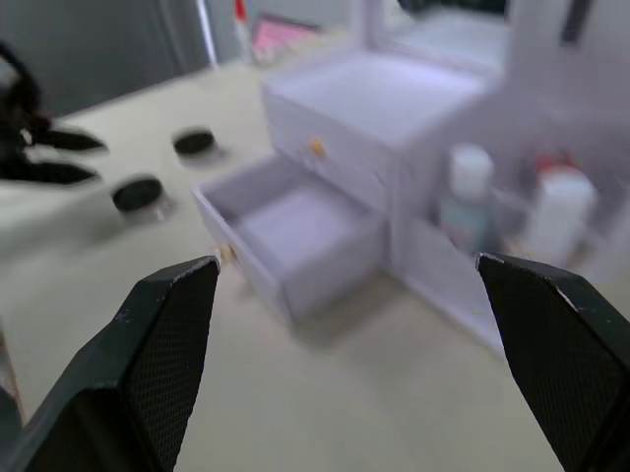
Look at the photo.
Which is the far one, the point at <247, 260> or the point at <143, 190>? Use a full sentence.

Of the two, the point at <247, 260> and the point at <143, 190>, the farther is the point at <143, 190>.

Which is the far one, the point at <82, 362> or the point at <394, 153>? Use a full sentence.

Of the two, the point at <82, 362> and the point at <394, 153>, the farther is the point at <394, 153>.

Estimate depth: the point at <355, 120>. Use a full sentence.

The z-distance from the camera to the point at <355, 120> is 27.1 cm.

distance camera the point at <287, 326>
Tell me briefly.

The depth of the point at <287, 326> is 29.4 cm.

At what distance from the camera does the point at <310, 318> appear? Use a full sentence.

The camera is separated from the point at <310, 318> by 29.8 cm.

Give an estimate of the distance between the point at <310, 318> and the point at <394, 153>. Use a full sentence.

The distance from the point at <310, 318> to the point at <394, 153> is 13.8 cm.

